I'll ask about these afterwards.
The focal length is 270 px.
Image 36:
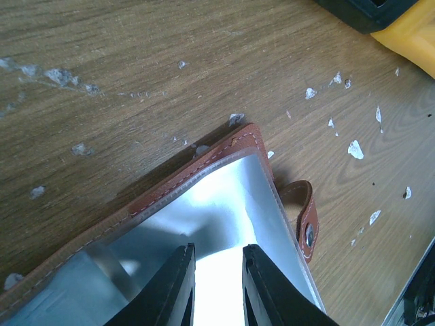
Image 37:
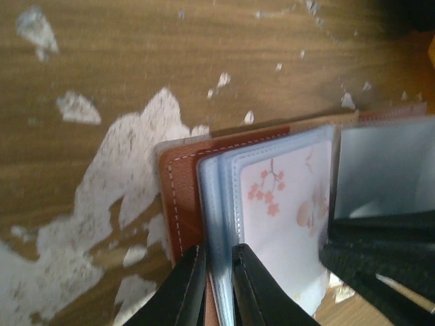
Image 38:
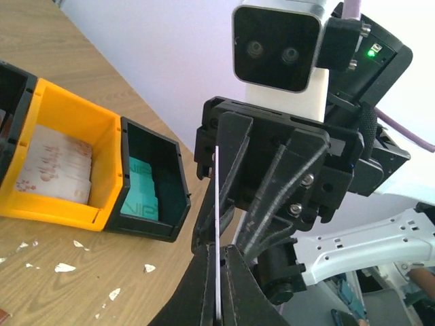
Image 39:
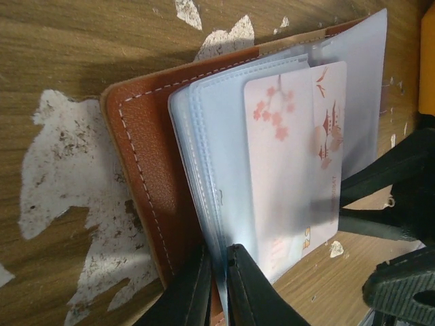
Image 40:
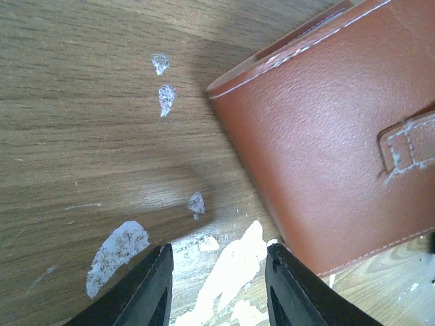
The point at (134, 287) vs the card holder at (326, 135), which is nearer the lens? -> The point at (134, 287).
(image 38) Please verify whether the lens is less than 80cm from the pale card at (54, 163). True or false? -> True.
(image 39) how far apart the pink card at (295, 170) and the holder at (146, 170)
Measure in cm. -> Roughly 6.4cm.
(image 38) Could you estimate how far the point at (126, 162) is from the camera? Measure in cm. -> Roughly 37.8cm.
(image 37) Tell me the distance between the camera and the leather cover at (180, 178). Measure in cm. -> Roughly 8.7cm.
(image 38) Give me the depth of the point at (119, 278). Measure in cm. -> Roughly 35.7cm.
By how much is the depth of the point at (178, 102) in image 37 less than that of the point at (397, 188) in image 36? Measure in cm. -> 14.0cm.
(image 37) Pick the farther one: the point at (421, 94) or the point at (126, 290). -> The point at (421, 94).
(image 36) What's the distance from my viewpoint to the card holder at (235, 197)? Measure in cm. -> Roughly 10.0cm.
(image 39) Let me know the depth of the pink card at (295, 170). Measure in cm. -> Roughly 10.9cm.
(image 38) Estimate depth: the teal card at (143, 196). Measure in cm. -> Roughly 45.5cm.
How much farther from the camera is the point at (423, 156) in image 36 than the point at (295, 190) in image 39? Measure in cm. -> 14.1cm.
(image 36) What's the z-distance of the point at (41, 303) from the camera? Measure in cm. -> Roughly 6.6cm.
